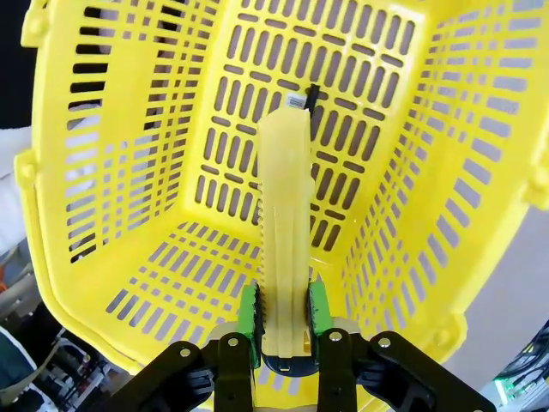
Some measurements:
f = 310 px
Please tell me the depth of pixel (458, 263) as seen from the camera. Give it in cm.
12.8
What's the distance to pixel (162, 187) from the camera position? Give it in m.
0.294
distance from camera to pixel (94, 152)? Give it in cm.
19.0
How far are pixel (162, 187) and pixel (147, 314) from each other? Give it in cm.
12.6
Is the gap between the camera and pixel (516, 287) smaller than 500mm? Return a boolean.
true
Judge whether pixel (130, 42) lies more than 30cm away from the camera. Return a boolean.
false
